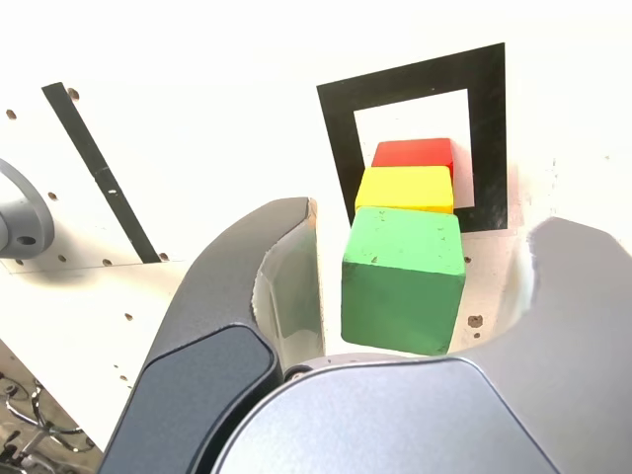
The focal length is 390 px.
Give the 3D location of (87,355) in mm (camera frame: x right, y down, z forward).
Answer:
(-263, 137, 445)

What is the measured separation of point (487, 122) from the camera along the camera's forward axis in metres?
0.207

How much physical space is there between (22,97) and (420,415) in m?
0.335

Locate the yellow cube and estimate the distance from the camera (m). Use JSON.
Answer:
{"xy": [407, 188], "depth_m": 0.166}

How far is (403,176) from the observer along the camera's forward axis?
0.176 meters

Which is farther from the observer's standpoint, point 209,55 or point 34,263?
point 34,263

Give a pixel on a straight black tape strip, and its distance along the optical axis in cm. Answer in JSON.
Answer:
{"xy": [99, 172], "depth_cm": 29.1}

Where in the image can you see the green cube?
(405, 276)

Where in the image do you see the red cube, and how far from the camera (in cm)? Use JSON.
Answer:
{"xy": [416, 154], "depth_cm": 20.2}

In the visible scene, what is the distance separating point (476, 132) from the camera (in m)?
0.211

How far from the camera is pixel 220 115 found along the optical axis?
24.2 cm

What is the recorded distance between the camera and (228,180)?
0.877ft

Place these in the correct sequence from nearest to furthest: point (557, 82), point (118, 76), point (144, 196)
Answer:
point (557, 82), point (118, 76), point (144, 196)

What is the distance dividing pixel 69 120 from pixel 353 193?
20.8 cm

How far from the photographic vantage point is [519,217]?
9.09 inches

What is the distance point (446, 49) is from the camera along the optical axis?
0.194 meters

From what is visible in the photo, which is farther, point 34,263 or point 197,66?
point 34,263

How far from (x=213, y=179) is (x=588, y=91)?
0.731 feet

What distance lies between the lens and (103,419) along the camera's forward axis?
52.7 centimetres

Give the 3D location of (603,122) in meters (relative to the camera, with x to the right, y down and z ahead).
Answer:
(0.148, -0.058, 0.194)

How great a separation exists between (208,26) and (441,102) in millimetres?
136
